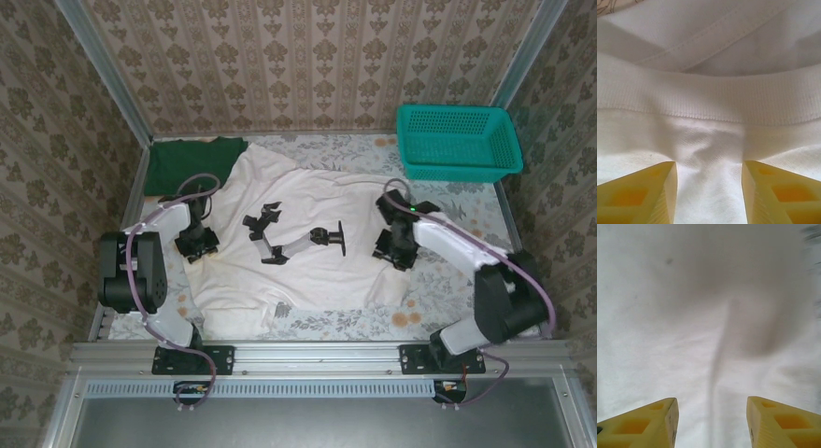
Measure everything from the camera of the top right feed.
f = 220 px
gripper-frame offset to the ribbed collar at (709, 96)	0.0 inches left, 1.0 inches up and 0.6 inches forward.
